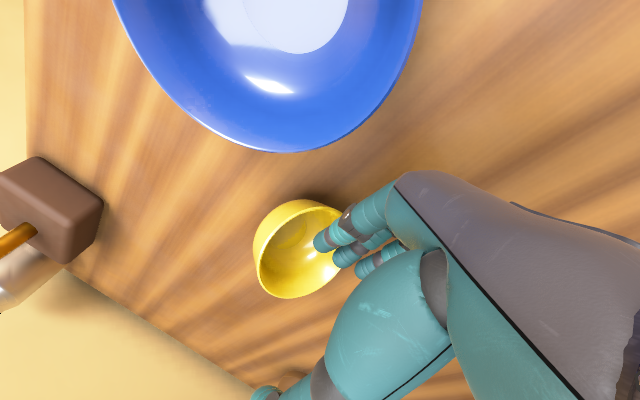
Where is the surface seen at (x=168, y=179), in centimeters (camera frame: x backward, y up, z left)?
(-28.0, 1.8, 13.4)

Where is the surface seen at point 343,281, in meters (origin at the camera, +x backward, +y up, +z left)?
(-0.293, -0.075, -0.022)

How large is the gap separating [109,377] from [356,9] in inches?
21.67

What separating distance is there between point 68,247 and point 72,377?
0.737ft

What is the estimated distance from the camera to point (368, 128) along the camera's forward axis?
0.642 ft

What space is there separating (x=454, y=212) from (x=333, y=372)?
0.056 metres

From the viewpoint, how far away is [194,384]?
19.73 inches

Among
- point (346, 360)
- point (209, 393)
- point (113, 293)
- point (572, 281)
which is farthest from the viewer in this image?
point (209, 393)

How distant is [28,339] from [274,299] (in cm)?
35.2

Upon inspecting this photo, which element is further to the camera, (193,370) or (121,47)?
(193,370)

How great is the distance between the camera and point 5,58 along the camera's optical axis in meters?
0.600

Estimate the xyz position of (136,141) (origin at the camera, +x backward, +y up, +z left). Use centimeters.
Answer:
(-26.4, 4.9, 15.3)

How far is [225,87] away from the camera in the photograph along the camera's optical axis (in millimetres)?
175

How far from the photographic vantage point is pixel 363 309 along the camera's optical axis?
8.4 cm

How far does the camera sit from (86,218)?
311 millimetres

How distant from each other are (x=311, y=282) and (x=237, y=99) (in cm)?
14.5

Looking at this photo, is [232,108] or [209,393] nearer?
[232,108]

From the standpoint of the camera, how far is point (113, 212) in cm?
33.9

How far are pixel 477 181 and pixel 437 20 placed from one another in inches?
3.76

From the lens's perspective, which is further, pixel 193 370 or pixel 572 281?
pixel 193 370

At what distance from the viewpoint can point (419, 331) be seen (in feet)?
0.247

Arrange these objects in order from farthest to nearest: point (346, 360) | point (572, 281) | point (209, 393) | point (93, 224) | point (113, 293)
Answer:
point (209, 393) > point (113, 293) > point (93, 224) > point (346, 360) > point (572, 281)

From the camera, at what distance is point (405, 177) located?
12.4 centimetres
